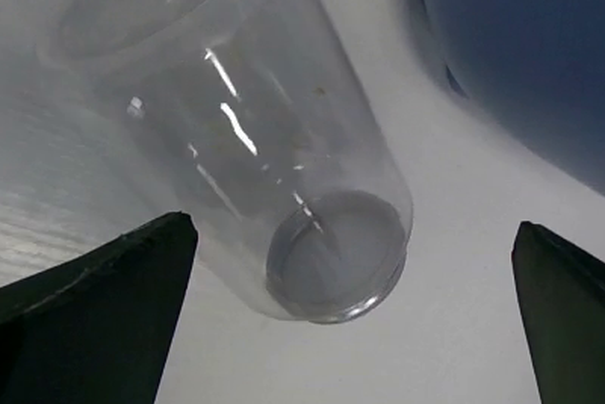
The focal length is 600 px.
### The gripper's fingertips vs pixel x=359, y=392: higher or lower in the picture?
higher

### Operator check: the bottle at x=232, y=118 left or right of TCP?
left

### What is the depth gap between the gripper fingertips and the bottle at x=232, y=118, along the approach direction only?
6 centimetres

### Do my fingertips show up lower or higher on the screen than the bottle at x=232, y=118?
lower

